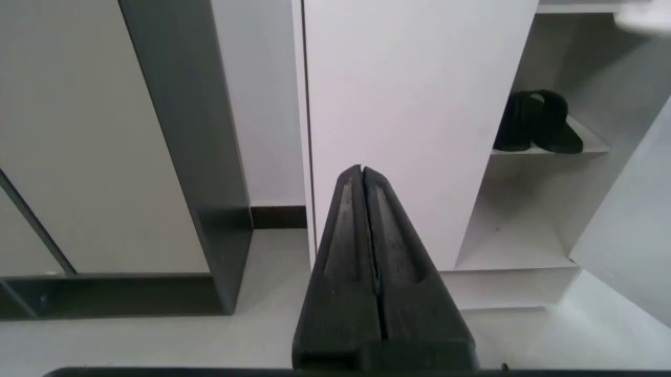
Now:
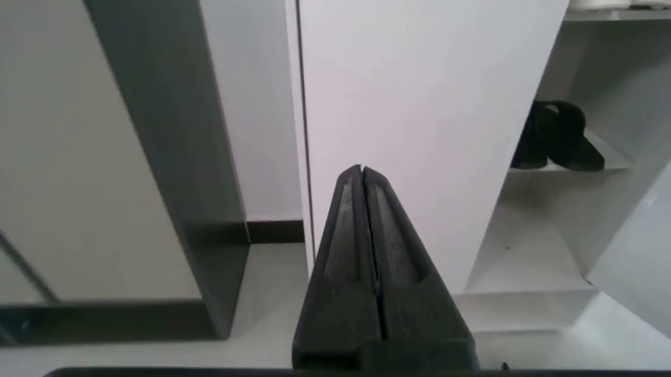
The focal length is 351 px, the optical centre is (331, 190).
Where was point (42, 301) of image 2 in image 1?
[61, 272]
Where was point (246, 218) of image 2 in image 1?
[250, 203]
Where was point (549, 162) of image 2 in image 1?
[533, 146]
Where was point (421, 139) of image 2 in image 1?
[411, 119]
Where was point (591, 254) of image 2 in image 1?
[574, 234]
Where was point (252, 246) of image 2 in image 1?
[255, 231]
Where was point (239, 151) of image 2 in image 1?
[244, 138]
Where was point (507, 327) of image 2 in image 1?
[496, 304]
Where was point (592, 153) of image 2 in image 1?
[572, 137]
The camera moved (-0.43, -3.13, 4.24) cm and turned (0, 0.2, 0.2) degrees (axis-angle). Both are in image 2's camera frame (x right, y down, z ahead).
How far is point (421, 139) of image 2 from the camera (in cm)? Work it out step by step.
Match in image 1: (411, 119)
Lens distortion: small
Without the rotation = (411, 119) rotated by (0, -0.2, -0.2) degrees = (409, 119)
Shift in y = 119 − 139 = -20 px
Pixels from centre = 119 − 190 = -71 px
Depth = (focal length × move down − pixels from centre × move ahead) ÷ shift = (351 × (-3.13) − (-71) × 4.24) ÷ (-20) = (-1098.63 − (-301.04)) ÷ (-20) = -797.59 ÷ (-20) = 39.9 cm
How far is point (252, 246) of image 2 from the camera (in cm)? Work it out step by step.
Match in image 1: (255, 231)
Lens distortion: small
Without the rotation = (255, 231) rotated by (0, -0.2, -0.2) degrees = (254, 231)
Shift in y = 231 − 246 = -15 px
Pixels from centre = 231 − 190 = 41 px
Depth = (focal length × move down − pixels from centre × move ahead) ÷ shift = (351 × (-3.13) − 41 × 4.24) ÷ (-15) = (-1098.63 − 173.84) ÷ (-15) = -1272.47 ÷ (-15) = 84.8 cm
